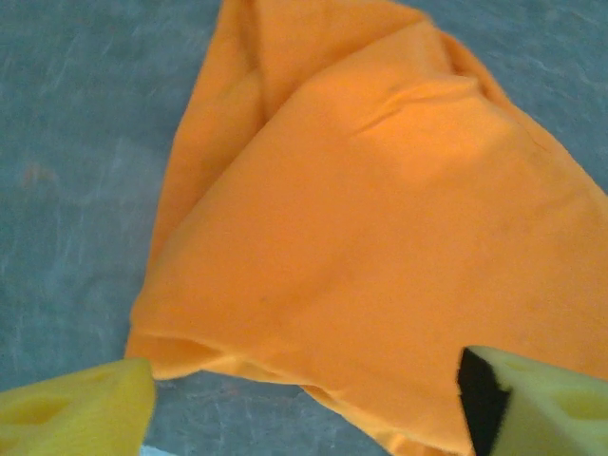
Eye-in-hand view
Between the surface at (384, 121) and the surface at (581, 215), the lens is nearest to the surface at (384, 121).
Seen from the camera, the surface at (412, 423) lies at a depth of 20.9 cm.
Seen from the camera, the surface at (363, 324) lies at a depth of 23.1 cm.
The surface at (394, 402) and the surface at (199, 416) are 12.2 cm apart.
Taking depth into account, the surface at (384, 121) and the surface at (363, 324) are 13.3 cm apart.
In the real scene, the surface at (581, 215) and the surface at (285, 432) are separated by 29.2 cm, point to point.
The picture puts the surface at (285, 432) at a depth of 25.1 cm.
